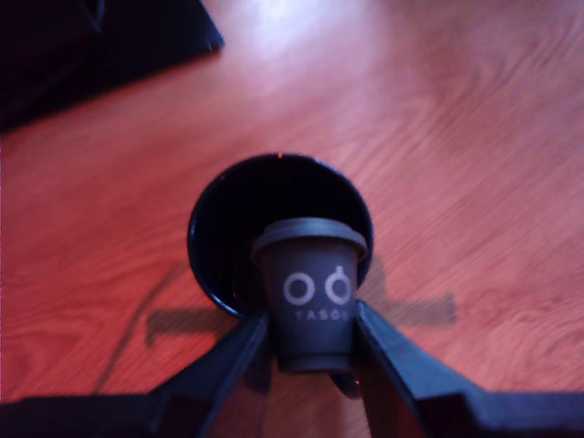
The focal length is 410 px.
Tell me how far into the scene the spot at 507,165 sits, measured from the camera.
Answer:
Its depth is about 12.2 inches.
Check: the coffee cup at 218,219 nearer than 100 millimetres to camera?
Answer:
no
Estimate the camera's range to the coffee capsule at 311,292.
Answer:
It's roughly 4.3 inches from the lens.
